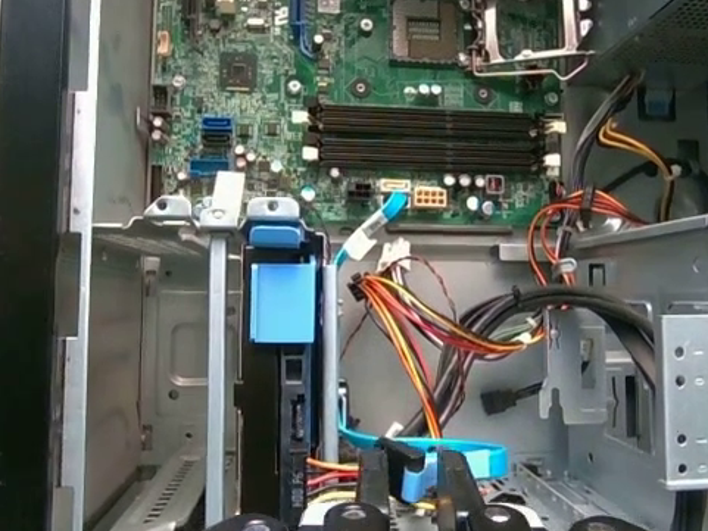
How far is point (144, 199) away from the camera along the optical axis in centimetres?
32.7

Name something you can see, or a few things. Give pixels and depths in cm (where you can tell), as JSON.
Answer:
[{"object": "blue flat cable", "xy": [485, 459]}, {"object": "disk", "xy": [280, 377], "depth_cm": 19.7}]

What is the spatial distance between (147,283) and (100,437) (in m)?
0.107

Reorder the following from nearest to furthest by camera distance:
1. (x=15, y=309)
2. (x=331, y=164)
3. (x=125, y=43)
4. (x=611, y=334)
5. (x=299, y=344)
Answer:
(x=15, y=309)
(x=299, y=344)
(x=125, y=43)
(x=331, y=164)
(x=611, y=334)

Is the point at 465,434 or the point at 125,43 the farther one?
the point at 465,434

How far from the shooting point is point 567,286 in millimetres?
288

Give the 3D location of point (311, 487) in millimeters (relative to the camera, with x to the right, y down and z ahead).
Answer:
(-14, 72, 190)

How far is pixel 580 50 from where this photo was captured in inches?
12.81

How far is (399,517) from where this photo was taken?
28.3cm

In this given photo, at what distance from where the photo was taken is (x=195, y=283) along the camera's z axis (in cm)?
34.1

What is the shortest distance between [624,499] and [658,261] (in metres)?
0.122

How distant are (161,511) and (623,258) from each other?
9.50 inches

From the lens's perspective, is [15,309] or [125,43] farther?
[125,43]

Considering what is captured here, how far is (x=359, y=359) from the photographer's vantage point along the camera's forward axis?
34.8 centimetres

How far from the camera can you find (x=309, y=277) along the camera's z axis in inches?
7.69

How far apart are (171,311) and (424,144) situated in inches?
6.91

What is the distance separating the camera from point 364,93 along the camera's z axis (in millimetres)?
340

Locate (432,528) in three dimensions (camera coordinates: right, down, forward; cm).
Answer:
(3.6, 12.1, 26.9)
